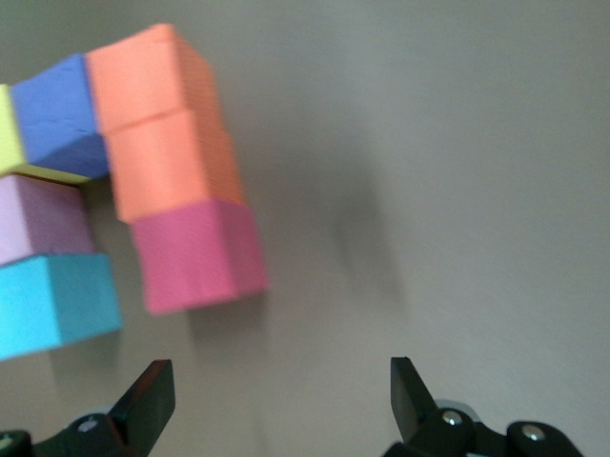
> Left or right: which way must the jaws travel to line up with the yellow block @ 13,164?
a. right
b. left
b. left
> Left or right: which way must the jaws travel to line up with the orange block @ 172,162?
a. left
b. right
a. left
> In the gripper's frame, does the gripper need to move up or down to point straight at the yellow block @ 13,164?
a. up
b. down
a. up
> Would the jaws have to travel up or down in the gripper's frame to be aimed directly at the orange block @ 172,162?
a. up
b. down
a. up
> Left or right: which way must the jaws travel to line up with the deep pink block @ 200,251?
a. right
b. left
b. left
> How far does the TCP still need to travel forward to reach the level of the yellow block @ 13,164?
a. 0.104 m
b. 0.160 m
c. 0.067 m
a. 0.104 m
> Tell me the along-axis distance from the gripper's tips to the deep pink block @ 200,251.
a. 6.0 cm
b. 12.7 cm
a. 6.0 cm
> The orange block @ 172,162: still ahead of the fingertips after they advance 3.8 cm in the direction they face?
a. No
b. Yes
b. Yes
